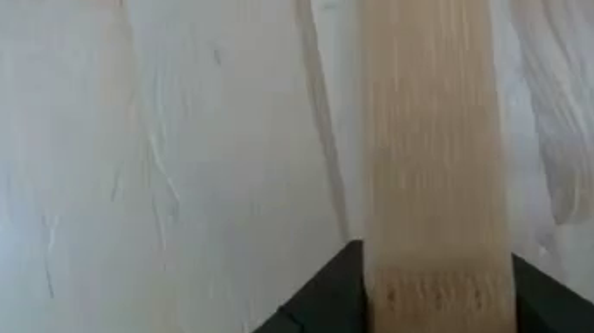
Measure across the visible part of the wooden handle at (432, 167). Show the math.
Actual size ~ 2.1 cm
Opposite edges: (367, 169), (502, 165)
Size in the image = sqrt((502 - 367)**2 + (169 - 165)**2) = 135 px
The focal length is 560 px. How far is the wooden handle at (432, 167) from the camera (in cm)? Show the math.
Distance from the camera = focal length * actual size / size in the image = 560 * 2.1 / 135 = 8.7 cm
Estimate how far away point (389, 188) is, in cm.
8.7
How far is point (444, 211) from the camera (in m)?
0.086
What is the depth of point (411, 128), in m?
0.089
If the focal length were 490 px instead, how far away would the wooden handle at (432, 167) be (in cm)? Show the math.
Distance from the camera = focal length * actual size / size in the image = 490 * 2.1 / 135 = 7.6 cm
